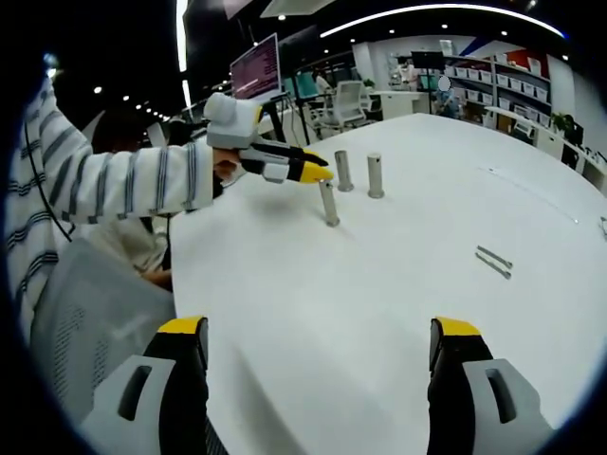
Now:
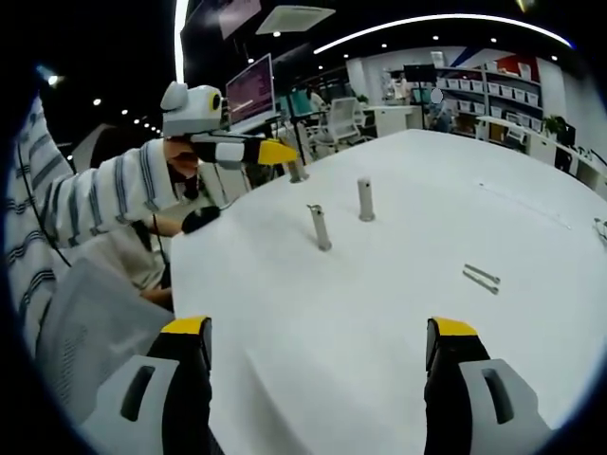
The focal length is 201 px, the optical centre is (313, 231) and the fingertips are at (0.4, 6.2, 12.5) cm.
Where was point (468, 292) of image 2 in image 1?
[480, 276]
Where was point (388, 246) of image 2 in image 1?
[398, 224]
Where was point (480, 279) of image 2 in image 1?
[492, 262]
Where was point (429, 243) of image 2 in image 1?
[439, 223]
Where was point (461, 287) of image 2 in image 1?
[472, 270]
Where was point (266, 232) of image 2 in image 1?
[271, 209]
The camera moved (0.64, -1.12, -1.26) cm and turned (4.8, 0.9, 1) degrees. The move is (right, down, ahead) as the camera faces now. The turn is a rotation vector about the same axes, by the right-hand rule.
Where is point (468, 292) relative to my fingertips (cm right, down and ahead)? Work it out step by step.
Same point in image 1: (480, 276)
Lens distortion: too large to triangulate
Depth ≈ 16.0 cm
Right of the camera ≈ 16.5 cm
Down from the camera ≈ 6.5 cm
Offset = (right, down, depth) − fingertips = (16.5, 6.5, 16.0) − (0.4, 6.2, 12.5) = (16.1, 0.3, 3.5) cm
Would closing now pinch that exact spot? no
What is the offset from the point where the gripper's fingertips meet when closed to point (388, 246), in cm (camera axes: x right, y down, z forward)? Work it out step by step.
Same point in image 1: (398, 224)
Lens distortion: small
Without the rotation = (398, 224) rotated by (-4.8, -0.9, -1) degrees = (394, 239)
Parallax in y = 239 − 246 = -7 px, too small to triangulate
Depth ≈ 24.9 cm
Right of the camera ≈ 9.8 cm
Down from the camera ≈ 2.0 cm
Offset = (right, down, depth) − fingertips = (9.8, 2.0, 24.9) − (0.4, 6.2, 12.5) = (9.4, -4.2, 12.4) cm
Would closing now pinch that exact spot? no
